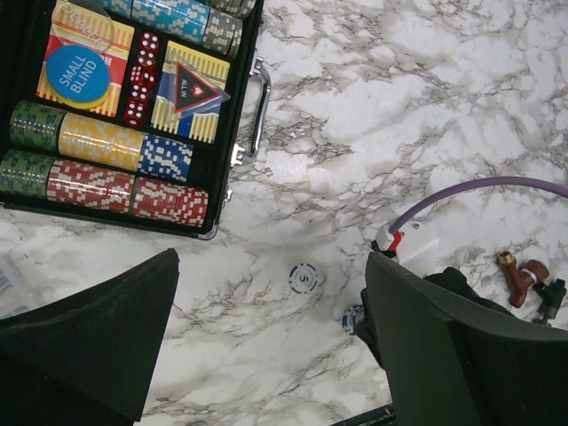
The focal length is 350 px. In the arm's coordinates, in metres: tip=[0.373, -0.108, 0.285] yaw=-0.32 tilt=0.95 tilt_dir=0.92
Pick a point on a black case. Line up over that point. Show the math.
Black case: pixel (24, 18)
Going straight down, the gripper lands at: (189, 235)
Gap right in the image ≈ -0.139 m
Gap up in the image ≈ 0.190 m
Image right, in the arm's axes = (cos(yaw), sin(yaw)) = (cos(-0.32), sin(-0.32)) = (0.949, -0.315)
Image up, in the arm's axes = (-sin(yaw), cos(yaw)) = (0.315, 0.949)
Move = gap right × image right + gap up × image up = -0.139 × (0.949, -0.315) + 0.190 × (0.315, 0.949) = (-0.072, 0.224) m
Goal = tip + move = (0.373, -0.108) + (-0.072, 0.224) = (0.301, 0.116) m
Length of the move = √((-0.072)² + 0.224²) = 0.235 m
Already lined up (within 0.02 m)? 0.235 ≥ 0.02, so no
